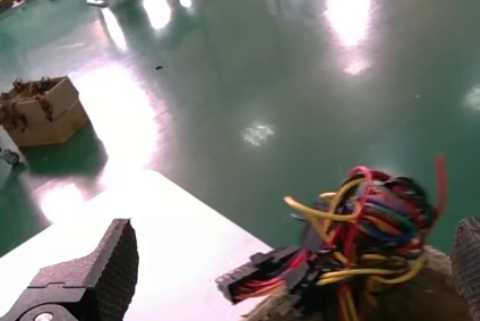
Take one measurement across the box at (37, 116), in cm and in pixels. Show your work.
Real span ≈ 41.0 cm
Edges: (3, 125), (80, 105)
Span in the image = √((80 − 3)² + (125 − 105)²) = 80 px
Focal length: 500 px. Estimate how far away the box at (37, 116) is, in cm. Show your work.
Distance from the camera = focal length × real span ÷ span in the image = 500 × 41.0 ÷ 80 = 256.2 cm
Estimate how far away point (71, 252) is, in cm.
77.5
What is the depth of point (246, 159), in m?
2.17
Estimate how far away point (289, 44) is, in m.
3.01
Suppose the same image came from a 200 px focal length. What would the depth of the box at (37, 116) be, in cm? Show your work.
Distance from the camera = focal length × real span ÷ span in the image = 200 × 41.0 ÷ 80 = 102.5 cm
